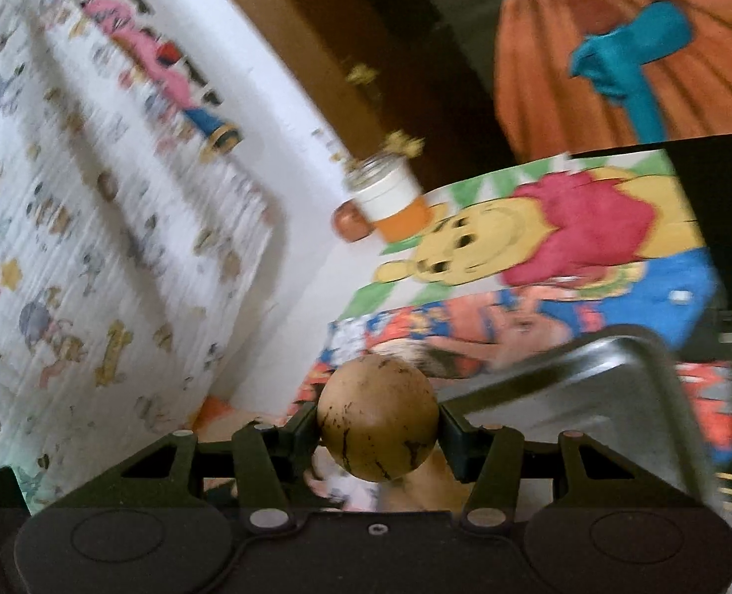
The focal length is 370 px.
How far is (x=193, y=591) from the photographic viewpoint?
0.110ft

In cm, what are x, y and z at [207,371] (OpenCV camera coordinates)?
(-19.2, 8.8, 41.2)

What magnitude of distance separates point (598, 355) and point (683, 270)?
85mm

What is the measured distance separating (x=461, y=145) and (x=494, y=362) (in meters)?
0.560

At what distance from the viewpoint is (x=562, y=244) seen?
1.007 ft

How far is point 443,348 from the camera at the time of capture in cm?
29.8

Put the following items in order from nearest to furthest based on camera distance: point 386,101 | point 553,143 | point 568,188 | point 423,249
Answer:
point 568,188
point 423,249
point 386,101
point 553,143

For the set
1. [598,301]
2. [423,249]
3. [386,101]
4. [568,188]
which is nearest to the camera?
[598,301]

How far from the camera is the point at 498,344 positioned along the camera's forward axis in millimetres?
262

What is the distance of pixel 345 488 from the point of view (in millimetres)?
253

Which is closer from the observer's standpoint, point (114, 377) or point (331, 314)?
point (114, 377)

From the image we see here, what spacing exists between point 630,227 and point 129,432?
54.1 centimetres

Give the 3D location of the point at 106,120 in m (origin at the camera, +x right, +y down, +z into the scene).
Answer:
(-0.317, -0.223, 0.332)

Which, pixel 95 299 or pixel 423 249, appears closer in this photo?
pixel 95 299

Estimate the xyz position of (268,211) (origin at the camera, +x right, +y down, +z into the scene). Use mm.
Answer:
(-137, -121, 497)

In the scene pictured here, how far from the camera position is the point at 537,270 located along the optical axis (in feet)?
0.986

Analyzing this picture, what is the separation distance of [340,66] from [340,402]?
0.491 metres

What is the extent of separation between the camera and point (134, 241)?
365mm

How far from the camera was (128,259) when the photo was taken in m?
0.350

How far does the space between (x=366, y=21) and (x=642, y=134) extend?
20.33 inches

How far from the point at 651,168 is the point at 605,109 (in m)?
0.279

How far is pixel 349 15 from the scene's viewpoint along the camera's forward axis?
1.543 feet

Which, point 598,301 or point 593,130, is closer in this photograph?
point 598,301
